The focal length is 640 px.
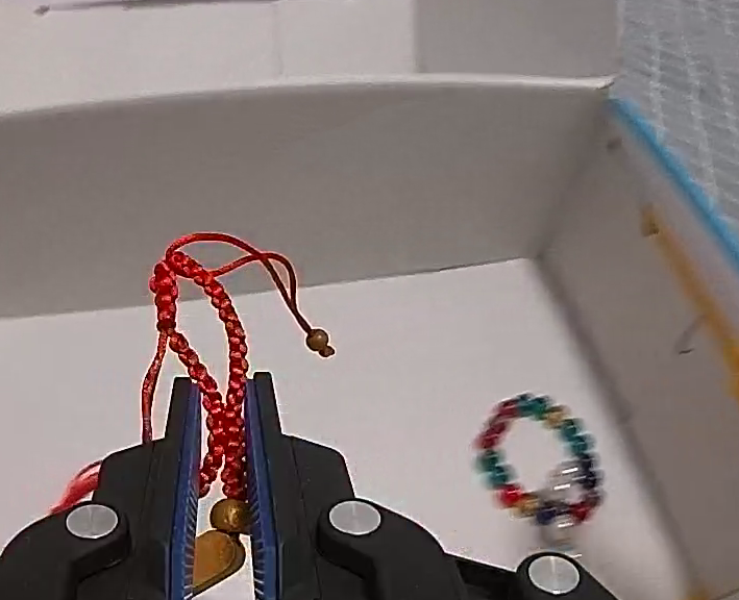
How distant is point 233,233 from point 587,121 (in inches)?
7.16

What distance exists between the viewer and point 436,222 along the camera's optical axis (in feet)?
1.056

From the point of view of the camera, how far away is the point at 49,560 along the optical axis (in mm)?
62

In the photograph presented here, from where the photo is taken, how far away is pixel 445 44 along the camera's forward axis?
44.3cm

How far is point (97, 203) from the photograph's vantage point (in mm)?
242

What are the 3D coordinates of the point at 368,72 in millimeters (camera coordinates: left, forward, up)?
(-4, 471, 173)

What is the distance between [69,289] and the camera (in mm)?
275

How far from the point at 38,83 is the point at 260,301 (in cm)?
24.0

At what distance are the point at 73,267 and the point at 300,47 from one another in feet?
0.878

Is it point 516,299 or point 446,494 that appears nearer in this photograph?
point 446,494

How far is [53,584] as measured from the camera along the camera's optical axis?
59 mm

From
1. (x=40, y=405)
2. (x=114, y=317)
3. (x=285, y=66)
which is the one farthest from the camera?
(x=285, y=66)

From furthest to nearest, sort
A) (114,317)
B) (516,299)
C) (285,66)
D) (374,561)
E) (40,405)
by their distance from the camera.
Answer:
(285,66) → (516,299) → (114,317) → (40,405) → (374,561)

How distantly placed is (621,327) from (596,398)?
0.125 ft

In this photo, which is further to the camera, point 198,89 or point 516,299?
point 516,299

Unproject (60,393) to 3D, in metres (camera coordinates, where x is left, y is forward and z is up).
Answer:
(0.136, 0.261, -0.044)

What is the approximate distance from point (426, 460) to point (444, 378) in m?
0.045

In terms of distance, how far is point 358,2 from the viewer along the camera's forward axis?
45.9 centimetres

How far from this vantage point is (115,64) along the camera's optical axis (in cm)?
40.3

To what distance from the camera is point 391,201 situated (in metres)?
0.299

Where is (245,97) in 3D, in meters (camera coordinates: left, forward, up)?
(0.045, 0.230, 0.076)

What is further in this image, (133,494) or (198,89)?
(198,89)

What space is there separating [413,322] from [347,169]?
92 millimetres
